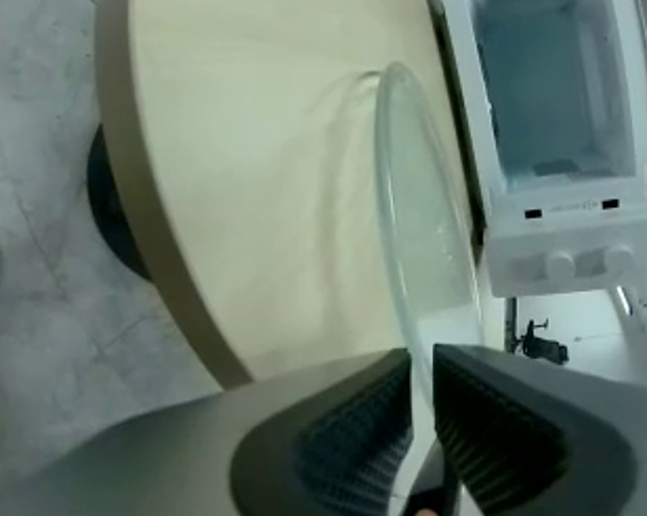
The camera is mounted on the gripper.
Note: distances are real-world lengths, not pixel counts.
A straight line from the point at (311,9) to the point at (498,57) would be 507 millimetres long.
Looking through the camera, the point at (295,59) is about 123 millimetres away.
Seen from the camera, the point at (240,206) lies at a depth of 108 millimetres.
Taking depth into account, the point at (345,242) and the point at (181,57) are 104 millimetres apart.
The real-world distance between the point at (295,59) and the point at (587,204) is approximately 381 millimetres.
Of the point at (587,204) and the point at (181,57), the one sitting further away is the point at (587,204).
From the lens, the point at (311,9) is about 129 millimetres away.
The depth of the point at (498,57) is 440 millimetres.
